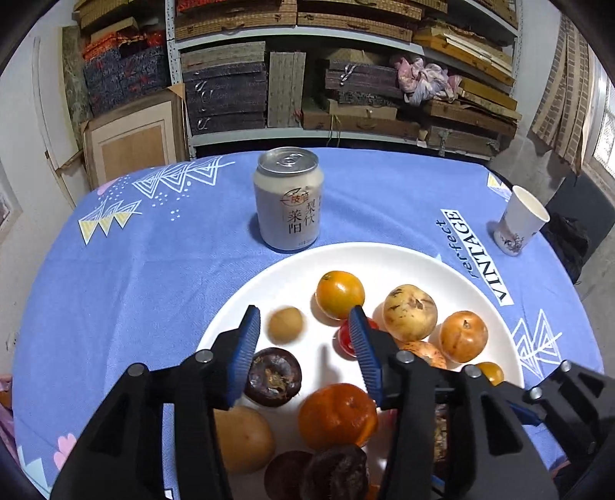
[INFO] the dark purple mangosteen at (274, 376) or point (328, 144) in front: the dark purple mangosteen at (274, 376)
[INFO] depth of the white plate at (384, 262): 0.201 metres
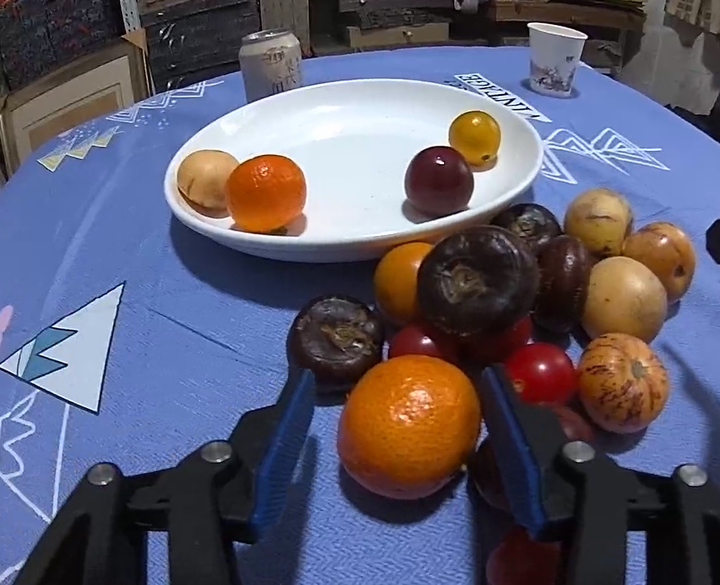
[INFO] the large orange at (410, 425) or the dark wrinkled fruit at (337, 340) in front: the large orange
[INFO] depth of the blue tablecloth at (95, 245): 0.254 metres
